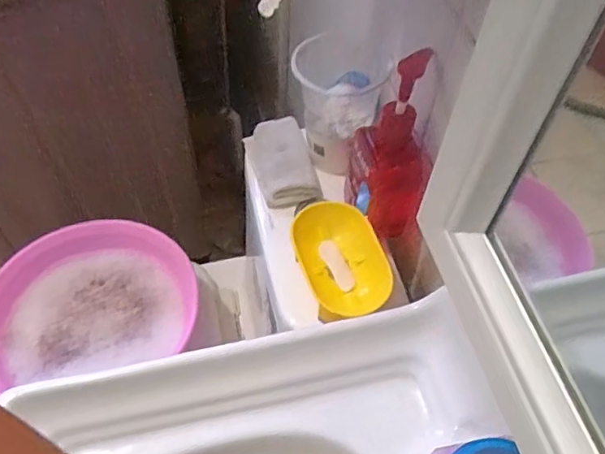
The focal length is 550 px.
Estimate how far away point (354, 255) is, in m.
0.605
